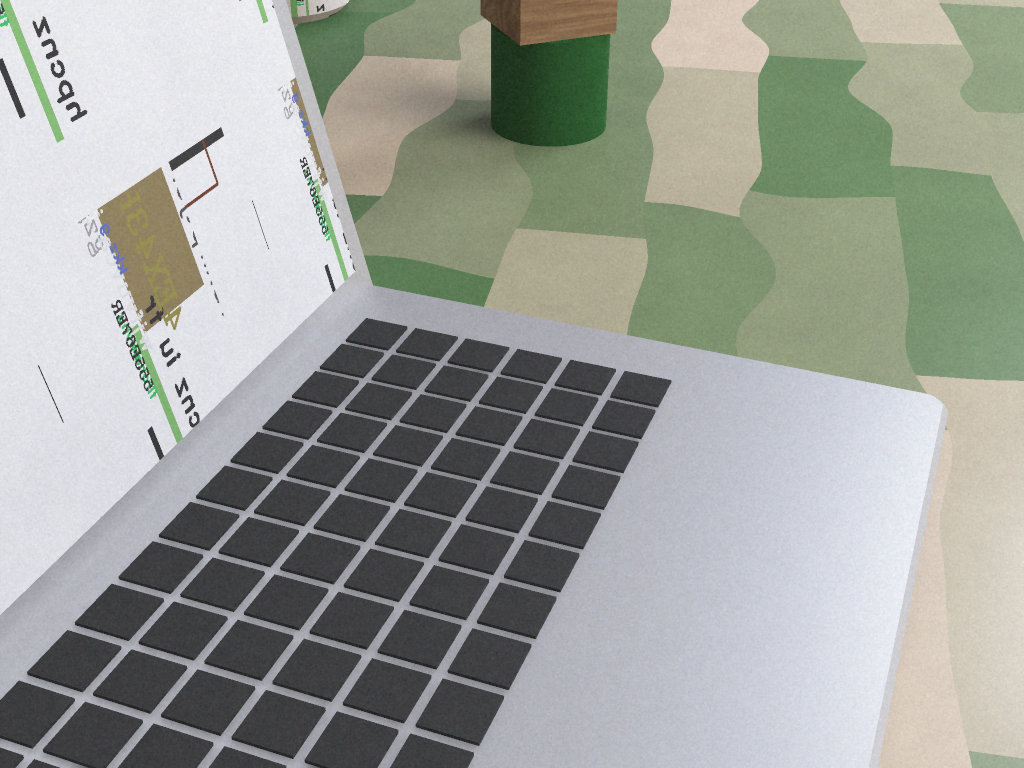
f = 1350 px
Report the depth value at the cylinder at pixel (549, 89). 62.7 centimeters
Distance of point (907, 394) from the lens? 44.0 centimeters
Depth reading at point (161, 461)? 39.2 centimeters
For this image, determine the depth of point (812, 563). 36.8 centimeters
